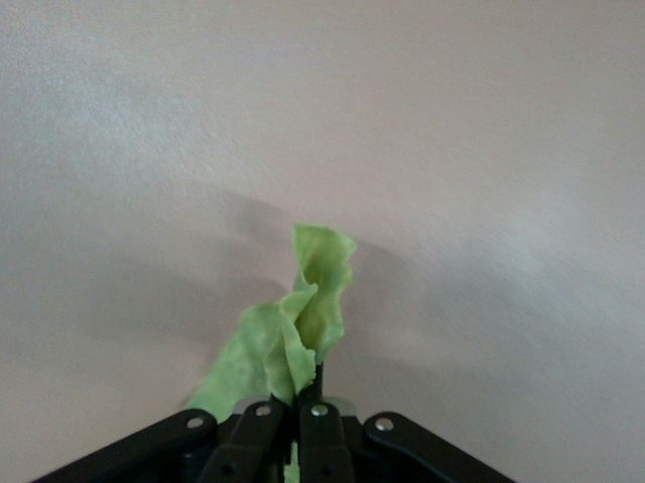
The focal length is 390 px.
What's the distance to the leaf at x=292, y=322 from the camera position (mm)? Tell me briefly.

It's roughly 145 mm from the lens.

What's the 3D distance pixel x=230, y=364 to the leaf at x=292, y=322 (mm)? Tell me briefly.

Around 41 mm.

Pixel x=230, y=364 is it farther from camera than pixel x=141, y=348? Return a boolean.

False

